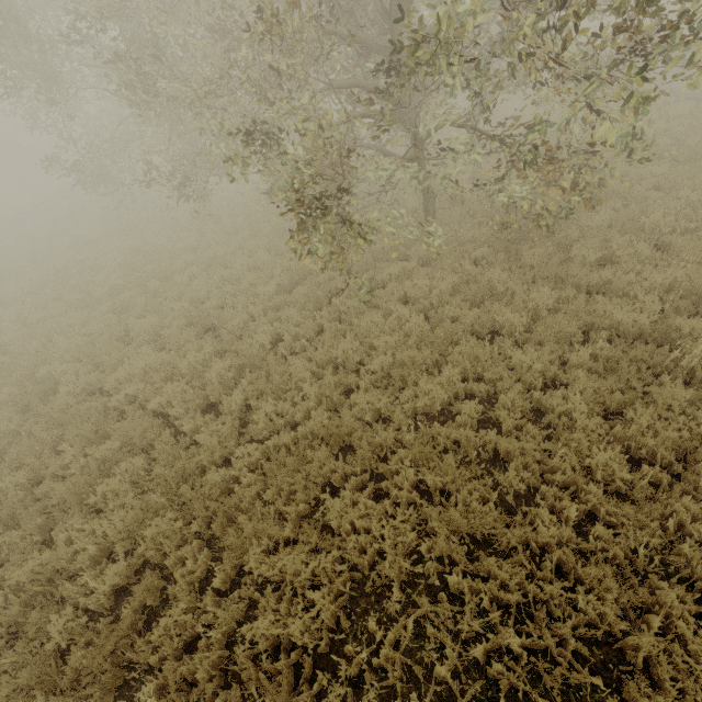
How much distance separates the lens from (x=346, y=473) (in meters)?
5.45

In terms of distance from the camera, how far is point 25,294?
48.0ft

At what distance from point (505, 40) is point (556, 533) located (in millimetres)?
6511

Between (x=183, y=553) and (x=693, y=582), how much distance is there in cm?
620

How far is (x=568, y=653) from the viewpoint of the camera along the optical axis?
3.39 meters

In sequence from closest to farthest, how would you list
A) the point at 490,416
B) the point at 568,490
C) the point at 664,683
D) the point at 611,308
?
the point at 664,683
the point at 568,490
the point at 490,416
the point at 611,308

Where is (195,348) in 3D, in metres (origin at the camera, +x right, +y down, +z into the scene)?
(-3.77, -0.07, 8.52)

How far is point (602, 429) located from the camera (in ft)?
15.4

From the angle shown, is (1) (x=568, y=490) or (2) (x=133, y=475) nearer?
(1) (x=568, y=490)

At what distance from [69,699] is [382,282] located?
8.58m

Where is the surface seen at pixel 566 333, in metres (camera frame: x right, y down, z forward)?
(3.75, -0.30, 6.11)

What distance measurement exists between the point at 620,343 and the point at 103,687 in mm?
8742

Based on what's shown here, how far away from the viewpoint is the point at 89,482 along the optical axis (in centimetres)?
615

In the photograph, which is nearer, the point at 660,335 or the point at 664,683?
the point at 664,683

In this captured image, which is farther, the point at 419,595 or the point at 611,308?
the point at 611,308

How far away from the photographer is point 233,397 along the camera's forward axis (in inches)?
263

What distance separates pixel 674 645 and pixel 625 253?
657cm

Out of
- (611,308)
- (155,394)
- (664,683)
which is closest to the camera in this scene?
(664,683)

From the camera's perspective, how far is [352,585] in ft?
14.4

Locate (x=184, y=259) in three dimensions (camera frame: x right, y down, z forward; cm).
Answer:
(-590, -325, 1245)

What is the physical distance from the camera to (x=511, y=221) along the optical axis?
7.00 meters

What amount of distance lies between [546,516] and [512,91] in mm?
10069

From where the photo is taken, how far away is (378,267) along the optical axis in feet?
30.9
